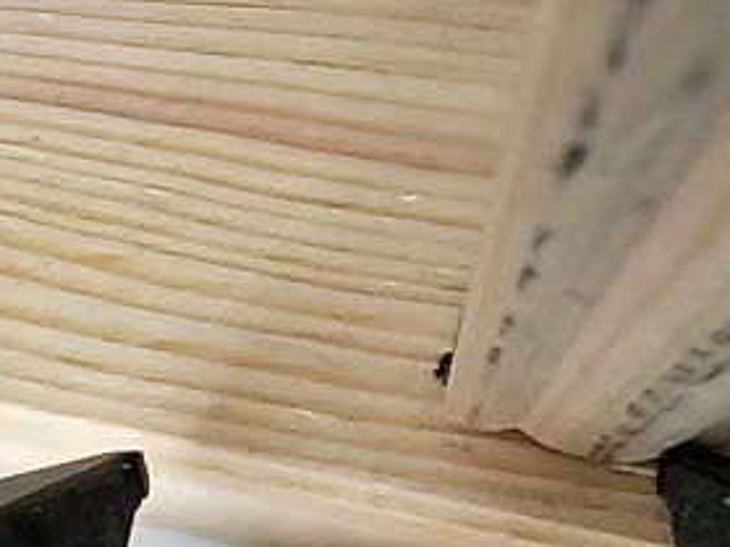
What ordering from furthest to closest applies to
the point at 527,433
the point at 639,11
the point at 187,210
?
the point at 187,210 → the point at 527,433 → the point at 639,11

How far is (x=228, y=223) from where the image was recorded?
134mm

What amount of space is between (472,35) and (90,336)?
8.9cm

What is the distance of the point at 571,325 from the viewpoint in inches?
2.80

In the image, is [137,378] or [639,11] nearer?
[639,11]

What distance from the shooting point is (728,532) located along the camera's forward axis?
7.3 cm

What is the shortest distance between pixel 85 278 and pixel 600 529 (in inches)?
3.44

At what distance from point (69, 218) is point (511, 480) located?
8.6 cm

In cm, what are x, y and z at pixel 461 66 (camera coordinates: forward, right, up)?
(15.3, 1.8, 3.7)

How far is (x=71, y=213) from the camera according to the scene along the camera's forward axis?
139mm

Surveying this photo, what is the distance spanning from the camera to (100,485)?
0.085 m

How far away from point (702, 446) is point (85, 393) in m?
0.084

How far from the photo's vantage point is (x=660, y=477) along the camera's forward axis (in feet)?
0.312

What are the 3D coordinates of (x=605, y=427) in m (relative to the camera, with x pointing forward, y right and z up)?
(0.087, 0.027, -0.017)

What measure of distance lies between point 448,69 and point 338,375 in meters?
0.068

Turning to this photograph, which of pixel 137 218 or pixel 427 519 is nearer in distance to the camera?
pixel 427 519

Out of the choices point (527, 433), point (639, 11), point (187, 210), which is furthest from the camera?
point (187, 210)

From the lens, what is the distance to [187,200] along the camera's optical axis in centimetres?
13.8

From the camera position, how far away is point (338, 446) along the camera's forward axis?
10.6 centimetres

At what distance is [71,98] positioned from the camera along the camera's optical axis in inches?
6.24

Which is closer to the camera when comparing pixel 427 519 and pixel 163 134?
pixel 427 519

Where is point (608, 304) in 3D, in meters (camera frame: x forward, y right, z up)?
(0.066, 0.020, -0.003)

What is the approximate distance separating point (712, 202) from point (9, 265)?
112 mm
